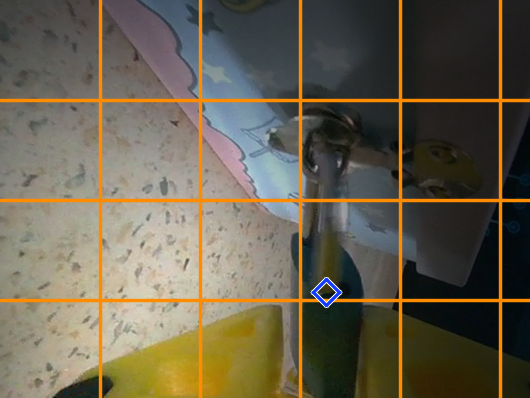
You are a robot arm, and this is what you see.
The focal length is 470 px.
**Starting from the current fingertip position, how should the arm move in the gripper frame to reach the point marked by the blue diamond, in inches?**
0.0 to the right, then 0.6 up, then 0.2 back

